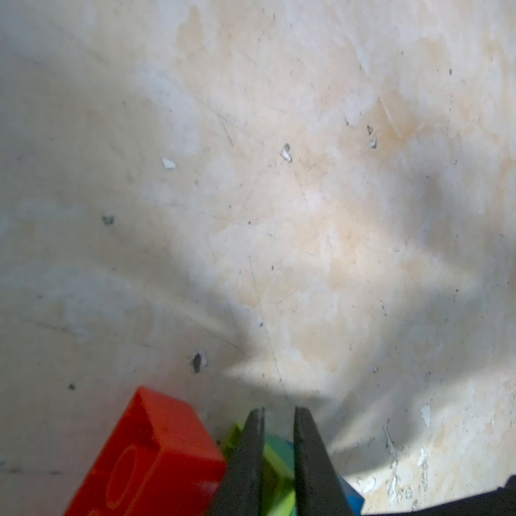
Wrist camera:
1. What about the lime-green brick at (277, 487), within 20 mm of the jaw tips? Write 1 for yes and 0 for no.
0
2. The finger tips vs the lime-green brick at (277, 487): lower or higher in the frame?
higher
